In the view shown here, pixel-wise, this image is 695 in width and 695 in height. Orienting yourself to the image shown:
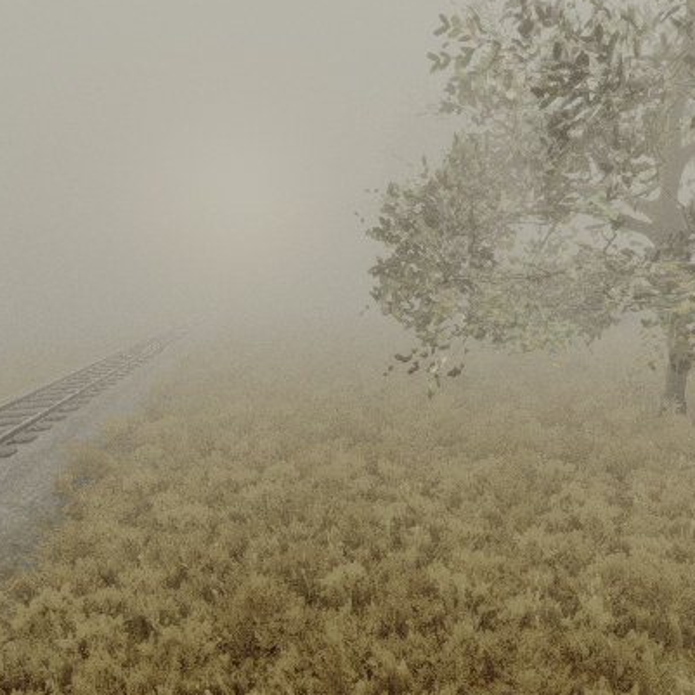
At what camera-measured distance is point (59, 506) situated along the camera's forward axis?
29.3ft

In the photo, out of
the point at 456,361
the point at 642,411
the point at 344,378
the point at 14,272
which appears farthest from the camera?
the point at 14,272

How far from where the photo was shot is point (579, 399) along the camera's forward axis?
14.5 meters

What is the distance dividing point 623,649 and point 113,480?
8.70 metres

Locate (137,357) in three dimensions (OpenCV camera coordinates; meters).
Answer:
(-9.50, 0.69, 26.25)

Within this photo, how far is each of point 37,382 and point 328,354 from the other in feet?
40.0

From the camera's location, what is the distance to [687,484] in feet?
24.5

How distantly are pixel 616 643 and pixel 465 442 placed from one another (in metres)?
6.71

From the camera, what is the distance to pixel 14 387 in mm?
21129

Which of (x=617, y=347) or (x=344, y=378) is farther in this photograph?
(x=617, y=347)

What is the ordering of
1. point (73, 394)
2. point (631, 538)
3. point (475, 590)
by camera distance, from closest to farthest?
1. point (475, 590)
2. point (631, 538)
3. point (73, 394)

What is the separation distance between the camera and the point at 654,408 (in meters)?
12.9

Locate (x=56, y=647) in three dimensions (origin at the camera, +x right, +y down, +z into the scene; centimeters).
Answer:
(-285, 297, 529)

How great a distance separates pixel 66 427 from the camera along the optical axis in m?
13.6

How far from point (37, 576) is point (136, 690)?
2.68 meters

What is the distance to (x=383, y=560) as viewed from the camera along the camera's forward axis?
6281 mm

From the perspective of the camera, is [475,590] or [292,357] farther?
[292,357]

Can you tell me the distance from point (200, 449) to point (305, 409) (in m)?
2.98

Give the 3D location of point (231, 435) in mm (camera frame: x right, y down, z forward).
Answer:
(-2506, 2009, 12173)

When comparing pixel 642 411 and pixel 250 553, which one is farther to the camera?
pixel 642 411

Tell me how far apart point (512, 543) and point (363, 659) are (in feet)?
9.78

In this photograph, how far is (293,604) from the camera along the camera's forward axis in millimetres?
4967

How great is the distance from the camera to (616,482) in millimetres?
8737
